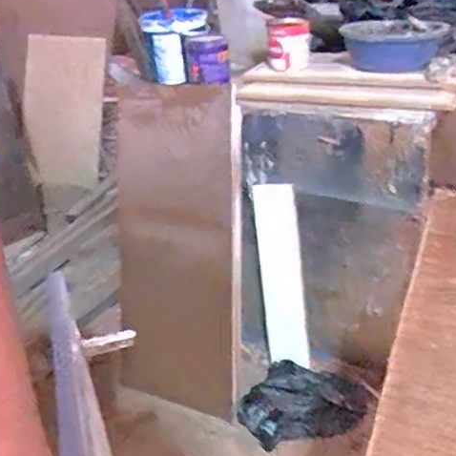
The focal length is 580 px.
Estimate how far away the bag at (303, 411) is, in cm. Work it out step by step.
Endpoints: (236, 416), (363, 385)
True size ~ 31.9 cm
Size in the image = sqrt((363 - 236)**2 + (416 - 385)**2) = 131 px
Depth = focal length * true size / size in the image = 580 * 31.9 / 131 = 141.2 cm
